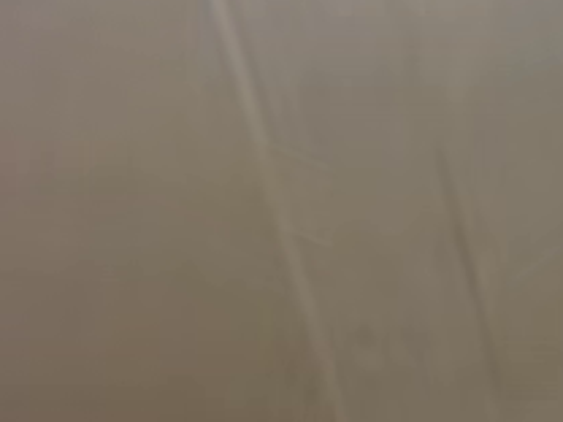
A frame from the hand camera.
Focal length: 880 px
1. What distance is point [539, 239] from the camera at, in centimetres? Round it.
62cm
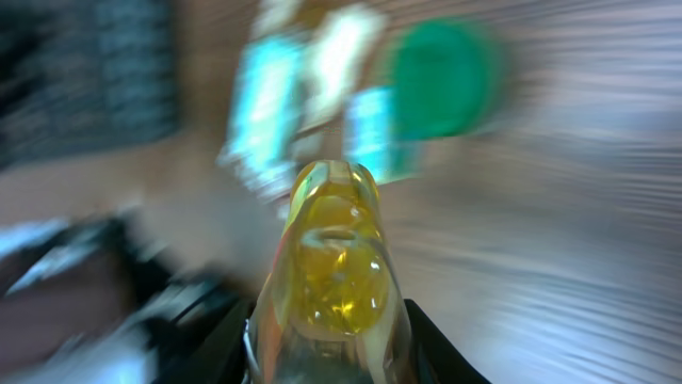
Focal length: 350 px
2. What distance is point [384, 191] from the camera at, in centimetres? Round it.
33cm
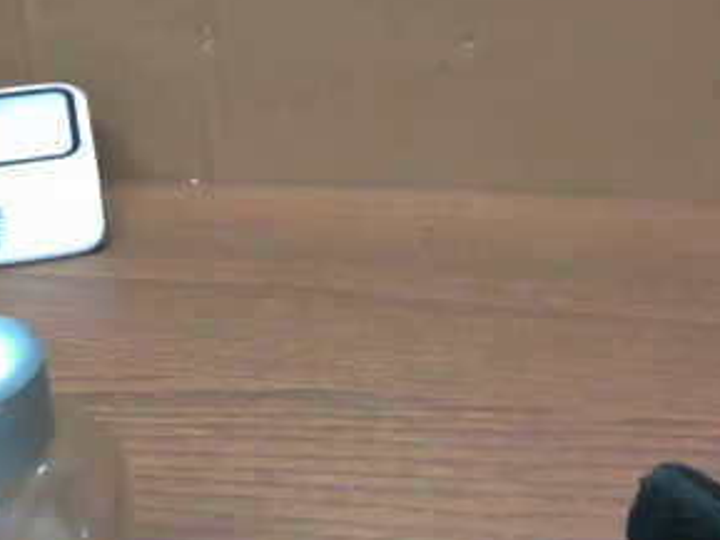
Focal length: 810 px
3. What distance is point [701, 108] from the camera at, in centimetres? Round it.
59cm
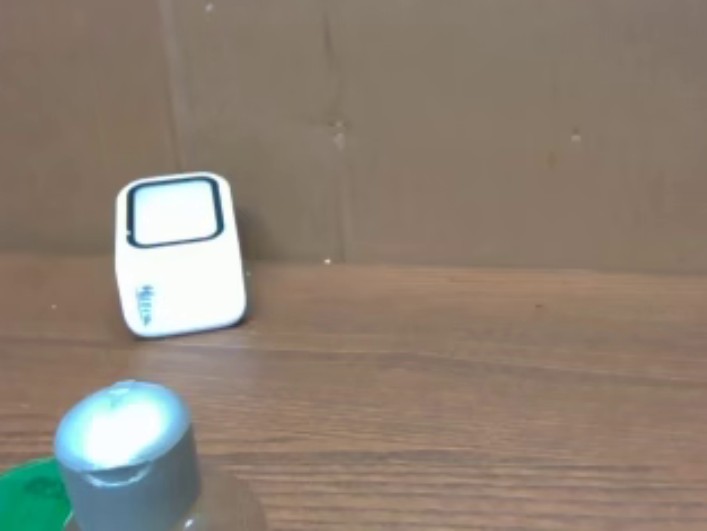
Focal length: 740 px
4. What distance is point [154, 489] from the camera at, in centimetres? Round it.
17cm
